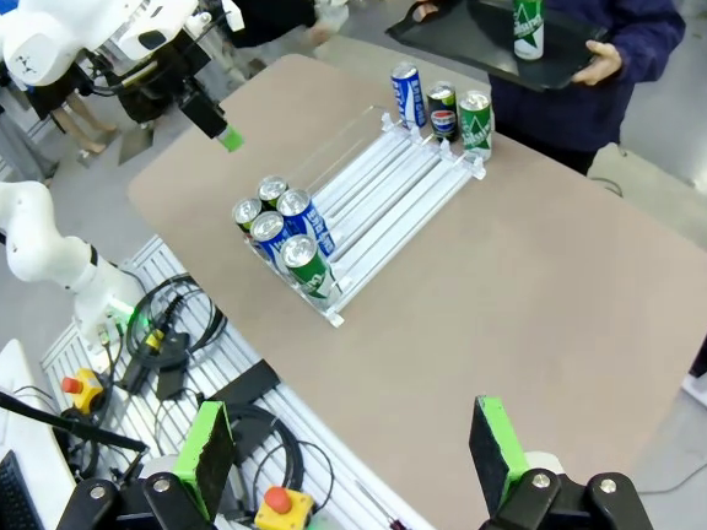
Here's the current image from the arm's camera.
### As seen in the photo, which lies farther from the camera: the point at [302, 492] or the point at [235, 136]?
point at [302, 492]

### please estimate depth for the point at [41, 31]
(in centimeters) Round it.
34

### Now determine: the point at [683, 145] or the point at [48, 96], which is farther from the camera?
point at [48, 96]

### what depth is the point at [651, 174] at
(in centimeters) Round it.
167

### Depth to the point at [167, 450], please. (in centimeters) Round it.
80

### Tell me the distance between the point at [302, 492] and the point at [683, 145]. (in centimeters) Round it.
220

